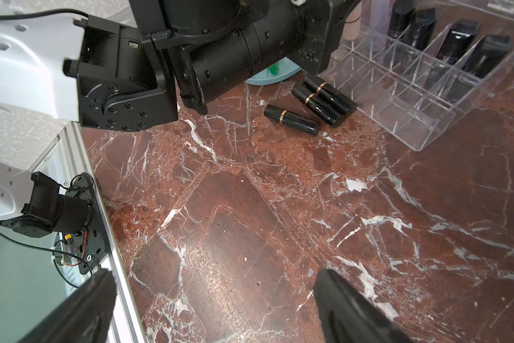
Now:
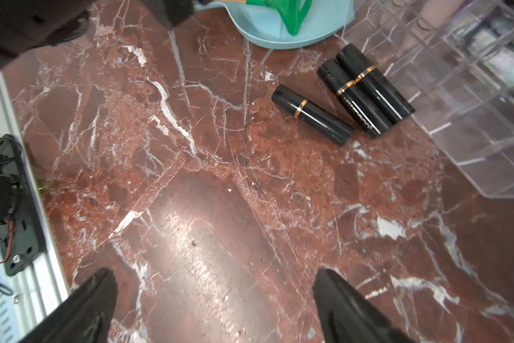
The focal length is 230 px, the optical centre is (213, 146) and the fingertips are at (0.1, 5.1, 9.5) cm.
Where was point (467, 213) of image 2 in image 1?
[406, 164]
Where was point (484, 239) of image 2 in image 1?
[421, 179]
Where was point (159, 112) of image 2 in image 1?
[190, 139]
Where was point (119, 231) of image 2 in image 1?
[164, 225]
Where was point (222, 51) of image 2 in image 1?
[230, 92]
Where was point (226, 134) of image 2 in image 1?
[237, 144]
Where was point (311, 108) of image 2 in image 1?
[290, 115]
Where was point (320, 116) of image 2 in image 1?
[295, 118]
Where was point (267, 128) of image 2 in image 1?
[264, 135]
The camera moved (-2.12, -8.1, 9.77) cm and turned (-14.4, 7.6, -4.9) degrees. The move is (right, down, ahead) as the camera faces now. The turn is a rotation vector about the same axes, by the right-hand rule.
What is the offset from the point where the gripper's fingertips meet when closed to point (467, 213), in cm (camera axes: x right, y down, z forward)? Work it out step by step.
Same point in image 1: (406, 164)
Lens distortion: small
Without the rotation = (406, 164) rotated by (14.4, -7.6, 4.9) degrees = (360, 121)
Disparity in x = 360 − 467 = -107 px
Pixels from centre = 360 − 213 = 147 px
Depth = (focal length × move right − pixels from centre × move ahead) ÷ disparity = (230 × (-2.12) − 147 × 9.77) ÷ (-107) = (-487.6 − 1436.19) ÷ (-107) = -1923.79 ÷ (-107) = 18.0 cm
Right of the camera ≈ 19.9 cm
Down from the camera ≈ 4.9 cm
Offset = (right, down, depth) − fingertips = (19.9, 4.9, 18.0) − (0.1, 5.1, 9.5) = (19.8, -0.2, 8.5) cm
Would the fingertips close on that exact spot? no
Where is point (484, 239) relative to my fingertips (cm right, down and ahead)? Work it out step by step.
Same point in image 1: (421, 179)
Lens distortion: small
Without the rotation = (421, 179) rotated by (14.4, -7.6, 4.9) degrees = (368, 135)
Disparity in x = 368 − 484 = -116 px
Pixels from centre = 368 − 213 = 155 px
Depth = (focal length × move right − pixels from centre × move ahead) ÷ disparity = (230 × (-2.12) − 155 × 9.77) ÷ (-116) = (-487.6 − 1514.35) ÷ (-116) = -2001.95 ÷ (-116) = 17.3 cm
Right of the camera ≈ 20.4 cm
Down from the camera ≈ 6.5 cm
Offset = (right, down, depth) − fingertips = (20.4, 6.5, 17.3) − (0.1, 5.1, 9.5) = (20.3, 1.4, 7.8) cm
Would the fingertips close on that exact spot? no
